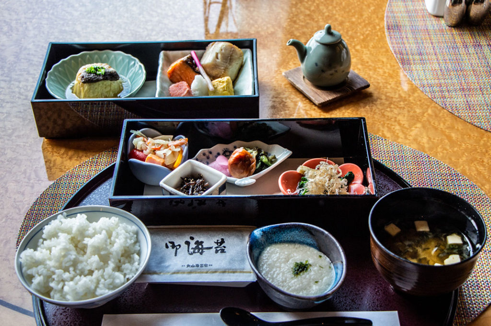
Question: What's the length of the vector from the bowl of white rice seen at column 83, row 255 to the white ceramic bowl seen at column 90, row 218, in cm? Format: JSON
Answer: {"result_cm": 4.2}

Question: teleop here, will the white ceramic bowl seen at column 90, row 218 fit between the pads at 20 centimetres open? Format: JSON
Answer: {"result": true}

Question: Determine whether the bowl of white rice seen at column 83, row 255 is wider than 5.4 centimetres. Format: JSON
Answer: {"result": true}

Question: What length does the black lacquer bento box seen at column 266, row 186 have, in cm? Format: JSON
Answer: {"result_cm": 24.9}

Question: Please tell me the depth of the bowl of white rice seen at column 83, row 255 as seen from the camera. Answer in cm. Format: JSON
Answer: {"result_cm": 58.9}

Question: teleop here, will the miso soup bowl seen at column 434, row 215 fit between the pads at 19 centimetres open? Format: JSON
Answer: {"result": true}

